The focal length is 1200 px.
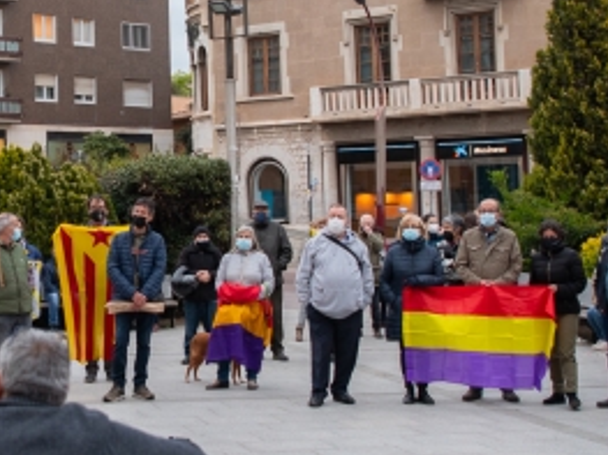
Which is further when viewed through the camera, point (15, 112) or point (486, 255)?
point (15, 112)

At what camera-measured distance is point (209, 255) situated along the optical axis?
1381 centimetres

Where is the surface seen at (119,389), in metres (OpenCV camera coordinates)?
(-1.89, 1.66, 12.15)

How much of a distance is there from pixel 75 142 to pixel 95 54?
4653 millimetres

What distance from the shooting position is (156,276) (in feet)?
40.4

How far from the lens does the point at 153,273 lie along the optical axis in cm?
1231

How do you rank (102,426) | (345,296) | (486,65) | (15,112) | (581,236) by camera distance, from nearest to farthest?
(102,426)
(345,296)
(581,236)
(486,65)
(15,112)

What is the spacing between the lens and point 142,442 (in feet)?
11.0

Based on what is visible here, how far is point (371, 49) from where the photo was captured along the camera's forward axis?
129 ft

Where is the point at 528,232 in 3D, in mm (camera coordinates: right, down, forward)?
(3572, 65, 20049)

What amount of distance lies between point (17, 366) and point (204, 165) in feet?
67.6

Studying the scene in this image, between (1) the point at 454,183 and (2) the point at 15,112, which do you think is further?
(2) the point at 15,112

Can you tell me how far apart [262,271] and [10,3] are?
42451 mm

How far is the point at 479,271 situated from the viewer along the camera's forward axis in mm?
12534

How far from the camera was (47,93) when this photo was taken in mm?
54013

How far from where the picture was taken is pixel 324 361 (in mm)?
11911

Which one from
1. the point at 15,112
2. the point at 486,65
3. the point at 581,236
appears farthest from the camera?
the point at 15,112

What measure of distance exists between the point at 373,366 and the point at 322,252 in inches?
146

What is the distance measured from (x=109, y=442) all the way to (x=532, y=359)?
30.0ft

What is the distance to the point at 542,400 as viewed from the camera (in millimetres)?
12504

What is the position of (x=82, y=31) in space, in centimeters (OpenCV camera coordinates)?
(-1049, -933, 5575)

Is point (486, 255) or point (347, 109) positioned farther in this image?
point (347, 109)

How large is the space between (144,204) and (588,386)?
17.5 feet
